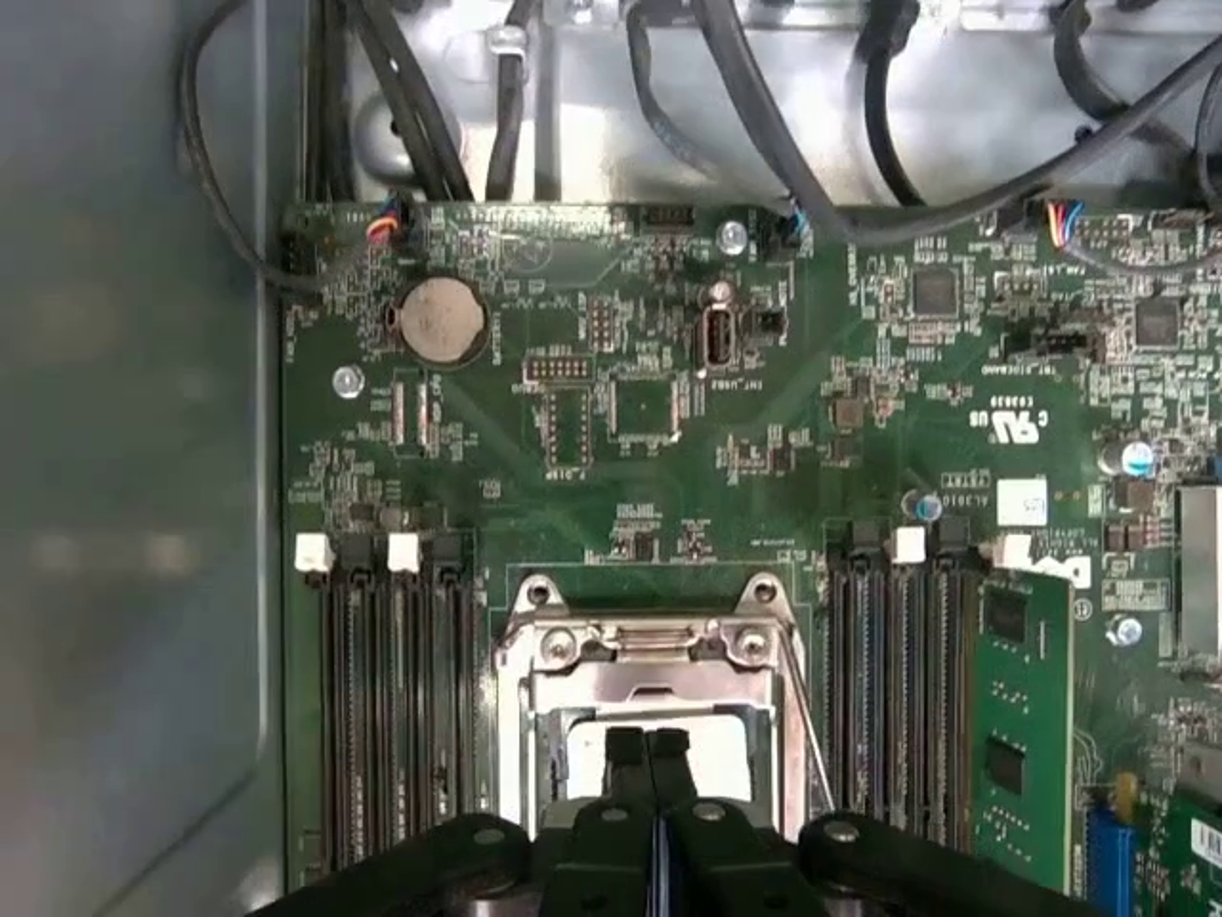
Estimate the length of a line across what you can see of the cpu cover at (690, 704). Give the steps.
Physical size: about 7.7 cm
Edge pixels: (497, 704), (808, 704)
Apparent size = 808 - 497 = 311 px
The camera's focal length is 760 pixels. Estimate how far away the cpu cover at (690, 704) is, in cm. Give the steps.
Distance = focal length * physical size / apparent size = 760 * 7.7 / 311 = 18.8 cm
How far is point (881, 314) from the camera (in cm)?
19.0
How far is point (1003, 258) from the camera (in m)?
0.191
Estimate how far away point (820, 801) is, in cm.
18.7
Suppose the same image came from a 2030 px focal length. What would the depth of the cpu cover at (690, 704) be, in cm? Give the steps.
Distance = focal length * physical size / apparent size = 2030 * 7.7 / 311 = 50.3 cm
